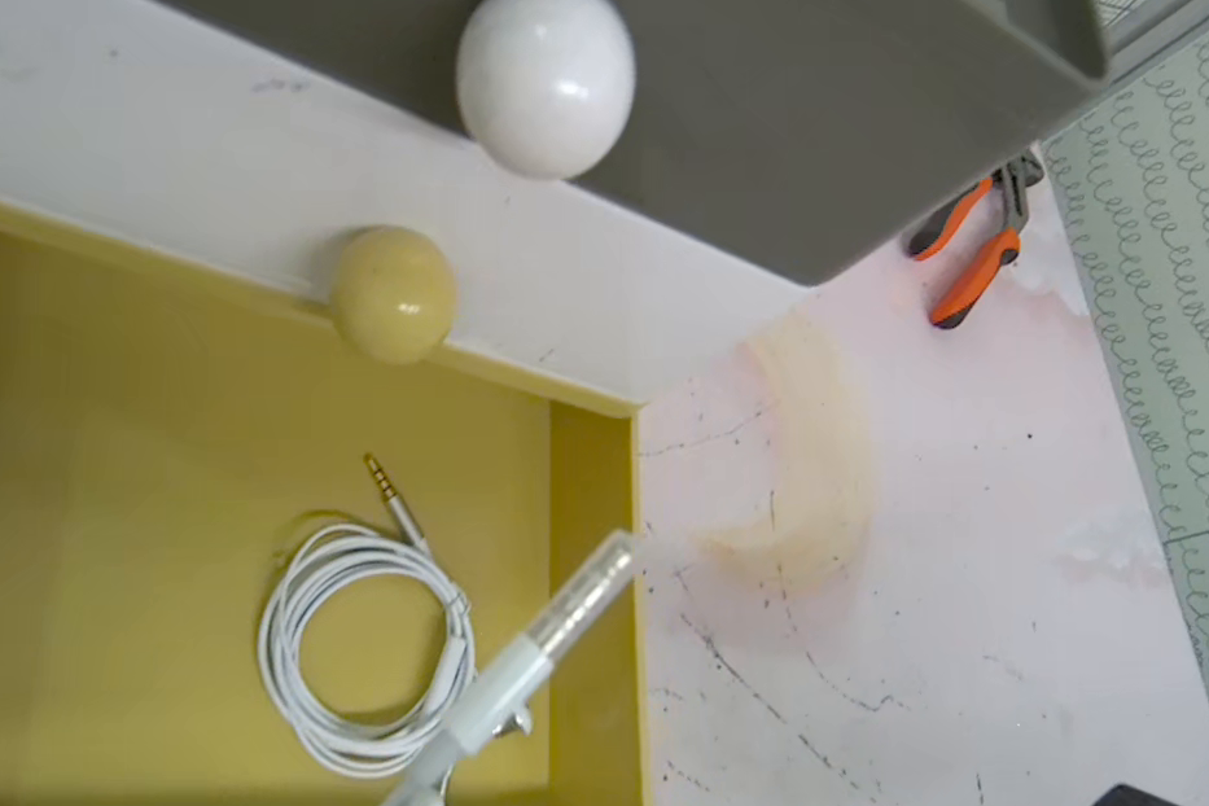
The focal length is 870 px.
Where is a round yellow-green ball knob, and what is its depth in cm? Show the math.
Position in the image: (394, 298)
Opposite edges: (333, 295), (455, 295)
Size in pixels = 455 - 333 = 122 px
Real size ~ 2.6 cm
Distance = focal length * real size / size in pixels = 870 * 2.6 / 122 = 18.5 cm
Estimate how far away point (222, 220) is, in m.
0.193
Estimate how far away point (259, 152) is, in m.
0.173
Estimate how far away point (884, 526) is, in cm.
43.4
